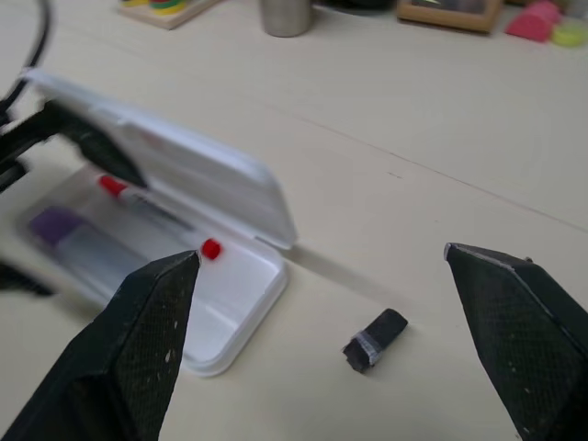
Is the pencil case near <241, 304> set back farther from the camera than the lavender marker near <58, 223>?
no
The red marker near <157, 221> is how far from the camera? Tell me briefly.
The red marker near <157, 221> sits about 27.5 cm away.
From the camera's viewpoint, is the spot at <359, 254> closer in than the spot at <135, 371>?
no
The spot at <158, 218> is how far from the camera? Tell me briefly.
About 27.8 cm from the camera.
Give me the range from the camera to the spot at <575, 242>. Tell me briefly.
Depth: 26.7 cm.
